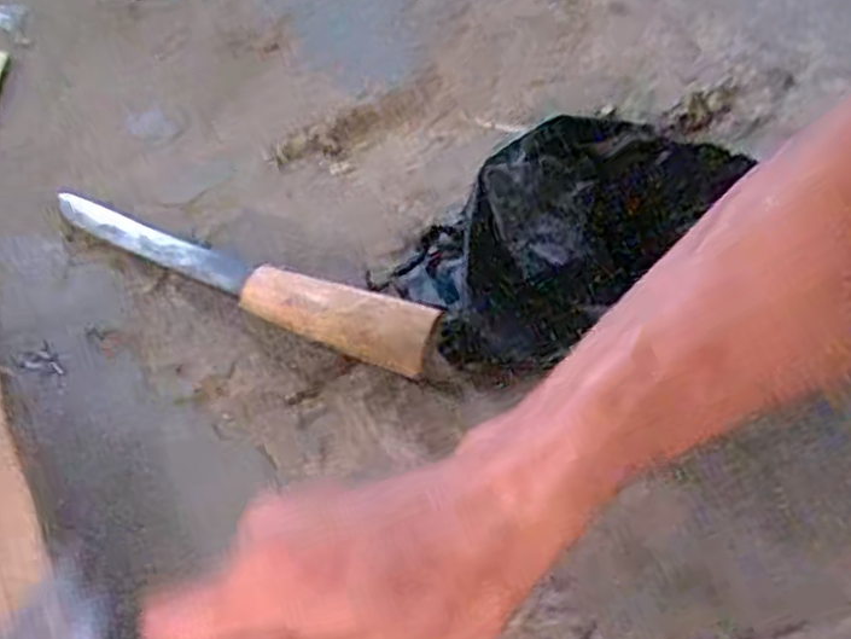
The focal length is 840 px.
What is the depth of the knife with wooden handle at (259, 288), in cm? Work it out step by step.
Edge pixels: (64, 218), (432, 341)
True size ≈ 26.5 cm
Apparent size = √((432 - 64)² + (341 - 218)²) = 388 px
Distance = focal length × true size / apparent size = 840 × 26.5 / 388 = 57.4 cm
